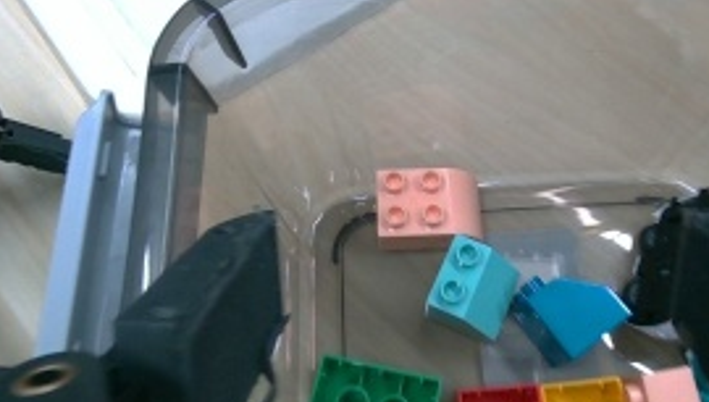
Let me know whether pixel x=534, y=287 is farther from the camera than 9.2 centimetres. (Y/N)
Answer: Y
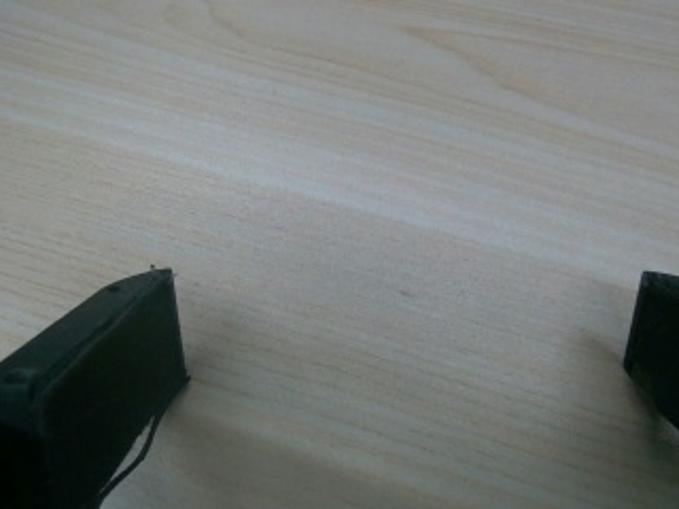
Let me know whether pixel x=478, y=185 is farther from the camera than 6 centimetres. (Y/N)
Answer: Y
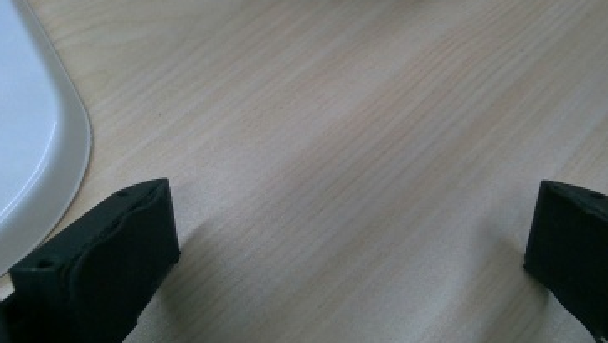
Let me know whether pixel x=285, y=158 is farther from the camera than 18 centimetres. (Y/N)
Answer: N
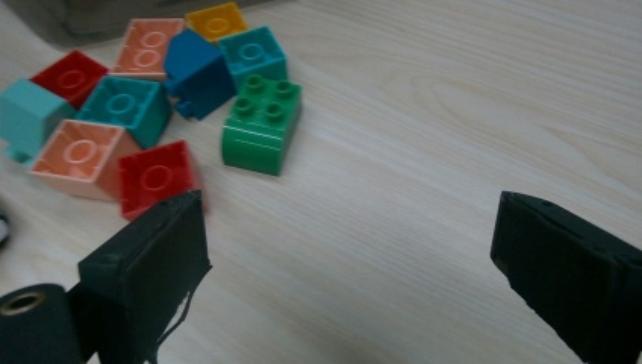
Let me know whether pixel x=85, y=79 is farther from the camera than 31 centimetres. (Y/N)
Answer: N
